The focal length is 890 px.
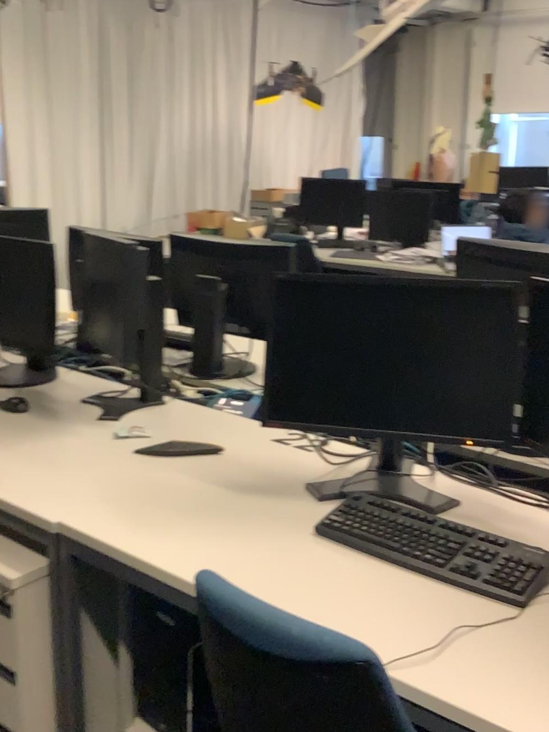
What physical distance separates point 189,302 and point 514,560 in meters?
1.66

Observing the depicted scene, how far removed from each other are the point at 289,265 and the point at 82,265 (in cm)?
93

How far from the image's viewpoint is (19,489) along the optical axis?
6.88ft

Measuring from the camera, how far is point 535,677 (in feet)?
4.55

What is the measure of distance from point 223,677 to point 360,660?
26cm

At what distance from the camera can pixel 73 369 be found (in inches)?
120

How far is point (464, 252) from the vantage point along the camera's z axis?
2.65 metres

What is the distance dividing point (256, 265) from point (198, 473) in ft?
2.72

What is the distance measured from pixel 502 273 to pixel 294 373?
77 cm

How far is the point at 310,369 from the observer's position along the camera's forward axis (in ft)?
6.66

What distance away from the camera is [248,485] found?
2118 mm

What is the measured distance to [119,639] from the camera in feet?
7.01

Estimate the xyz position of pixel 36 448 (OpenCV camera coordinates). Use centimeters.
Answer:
(-63, 22, 235)

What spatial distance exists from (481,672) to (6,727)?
1.24 meters

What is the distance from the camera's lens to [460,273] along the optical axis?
2623 mm

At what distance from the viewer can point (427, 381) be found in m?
1.96

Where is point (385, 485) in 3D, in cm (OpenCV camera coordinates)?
(26, 28, 211)

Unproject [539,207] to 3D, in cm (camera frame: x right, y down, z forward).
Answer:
(146, -87, 486)
